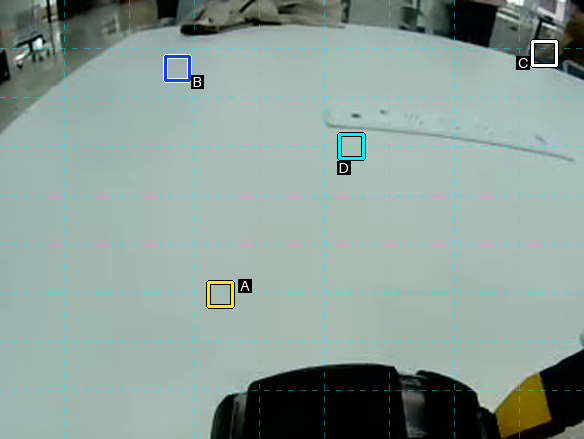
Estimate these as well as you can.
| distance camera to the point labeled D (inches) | 13 |
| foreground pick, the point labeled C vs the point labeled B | point labeled B |
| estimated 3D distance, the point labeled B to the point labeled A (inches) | 17 |
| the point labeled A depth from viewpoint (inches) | 8 |
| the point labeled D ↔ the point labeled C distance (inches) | 122 |
